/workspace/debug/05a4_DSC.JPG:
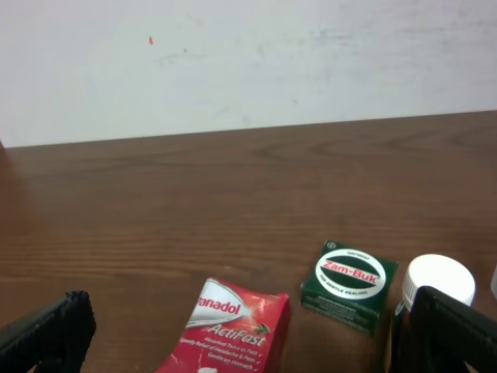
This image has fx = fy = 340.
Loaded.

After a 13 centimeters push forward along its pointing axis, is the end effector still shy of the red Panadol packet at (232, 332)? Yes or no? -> no
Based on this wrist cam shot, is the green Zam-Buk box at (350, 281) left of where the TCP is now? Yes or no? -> no
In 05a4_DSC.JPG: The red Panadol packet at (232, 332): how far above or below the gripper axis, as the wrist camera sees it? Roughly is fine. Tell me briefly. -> Shift 12 centimeters down to line up.
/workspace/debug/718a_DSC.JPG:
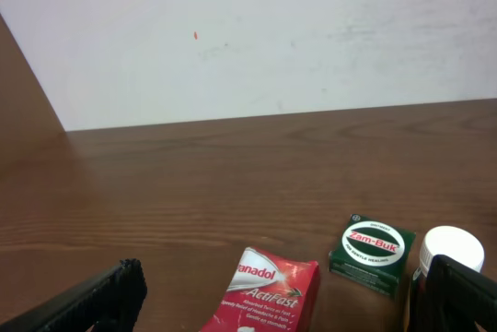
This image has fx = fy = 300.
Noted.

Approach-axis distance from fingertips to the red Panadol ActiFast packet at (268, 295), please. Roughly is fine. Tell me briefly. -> 9 centimeters or so.
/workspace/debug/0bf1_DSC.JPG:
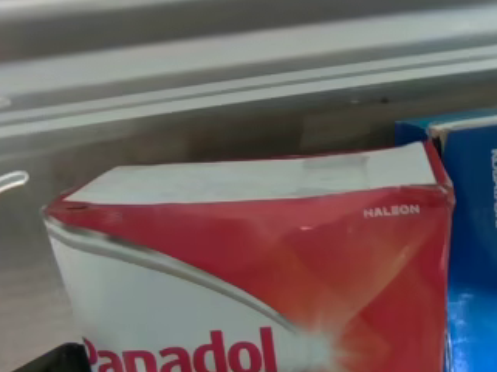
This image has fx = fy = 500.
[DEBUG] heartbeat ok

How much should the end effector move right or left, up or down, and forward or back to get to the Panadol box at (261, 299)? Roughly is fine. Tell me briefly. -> Shift 1 centimeter left, 3 centimeters up and 1 centimeter back.
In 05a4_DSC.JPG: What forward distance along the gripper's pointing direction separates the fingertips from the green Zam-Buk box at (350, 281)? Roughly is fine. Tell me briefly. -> Something like 14 centimeters.
